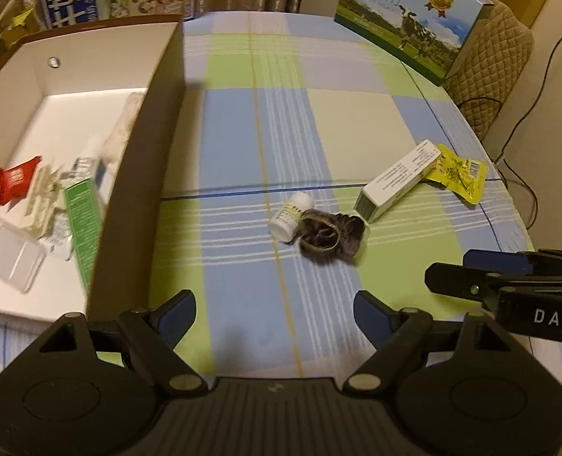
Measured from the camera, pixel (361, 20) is 19.9 inches away.
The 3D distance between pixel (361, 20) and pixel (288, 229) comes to 20.0 inches.
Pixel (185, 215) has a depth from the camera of 11.5 inches.
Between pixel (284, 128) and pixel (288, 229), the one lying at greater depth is pixel (284, 128).
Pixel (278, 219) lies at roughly 10.9 inches from the camera.
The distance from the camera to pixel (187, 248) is 10.9 inches.
